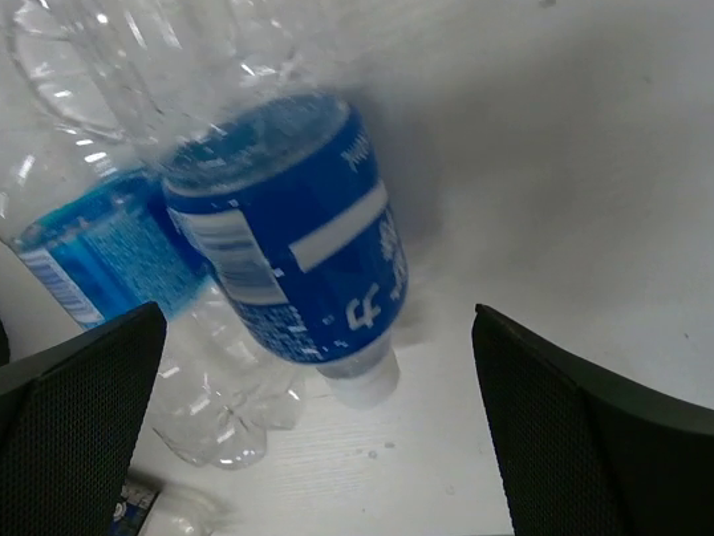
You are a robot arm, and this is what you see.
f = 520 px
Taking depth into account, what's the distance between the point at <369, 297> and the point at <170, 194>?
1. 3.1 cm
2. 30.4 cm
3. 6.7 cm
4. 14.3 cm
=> 3. 6.7 cm
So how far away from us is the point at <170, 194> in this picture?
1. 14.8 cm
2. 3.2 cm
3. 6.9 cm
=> 1. 14.8 cm
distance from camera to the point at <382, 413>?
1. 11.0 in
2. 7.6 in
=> 1. 11.0 in
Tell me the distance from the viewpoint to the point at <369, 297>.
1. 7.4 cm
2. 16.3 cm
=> 2. 16.3 cm
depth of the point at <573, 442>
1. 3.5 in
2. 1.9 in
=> 1. 3.5 in
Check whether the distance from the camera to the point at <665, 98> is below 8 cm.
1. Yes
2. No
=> 2. No
